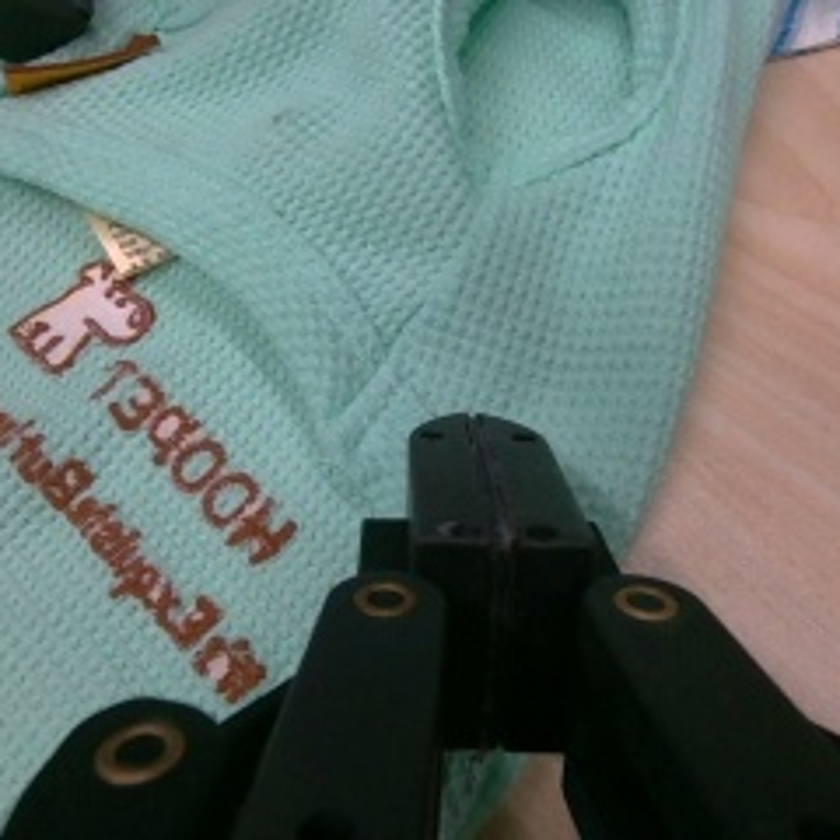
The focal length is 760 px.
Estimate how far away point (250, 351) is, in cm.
11.2
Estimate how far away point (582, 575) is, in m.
0.070
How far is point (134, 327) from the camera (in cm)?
13.2
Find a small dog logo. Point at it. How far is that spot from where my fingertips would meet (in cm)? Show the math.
Where the fingertips would meet: pixel (454, 464), depth: about 11.2 cm
Small dog logo: pixel (103, 309), depth: about 13.7 cm
Ahead = object depth - fingertip depth = 13.7 - 11.2 = 2.5 cm
Right of the fingertips: about -6.1 cm
Down from the fingertips: about -2.6 cm
Straight-line distance = sqrt(ahead^2 + right^2 + down^2) = sqrt(2.5^2 + (-6.1)^2 + (-2.6)^2) = 7.1 cm
